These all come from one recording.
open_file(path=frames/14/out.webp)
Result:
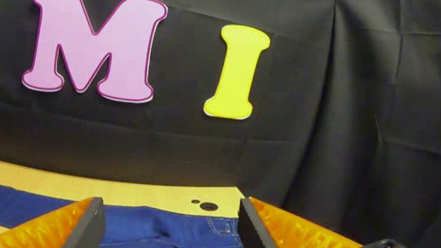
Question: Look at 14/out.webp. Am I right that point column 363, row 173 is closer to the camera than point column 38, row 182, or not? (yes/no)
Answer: no

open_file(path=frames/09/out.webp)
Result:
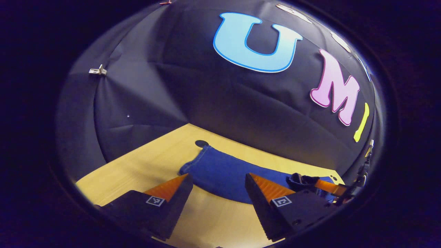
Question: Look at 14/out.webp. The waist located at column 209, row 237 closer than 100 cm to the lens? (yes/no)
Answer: yes

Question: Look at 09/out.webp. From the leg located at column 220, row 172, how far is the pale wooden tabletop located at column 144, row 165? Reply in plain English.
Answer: Straight line: 19.9 cm.

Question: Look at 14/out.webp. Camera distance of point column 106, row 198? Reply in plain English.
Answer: Point column 106, row 198 sits about 67.5 cm away.

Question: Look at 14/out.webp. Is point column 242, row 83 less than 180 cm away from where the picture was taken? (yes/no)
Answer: yes

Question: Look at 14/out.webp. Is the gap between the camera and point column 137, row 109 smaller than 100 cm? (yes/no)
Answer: yes

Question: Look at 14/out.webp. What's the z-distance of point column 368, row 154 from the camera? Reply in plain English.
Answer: Approximately 84.0 cm.

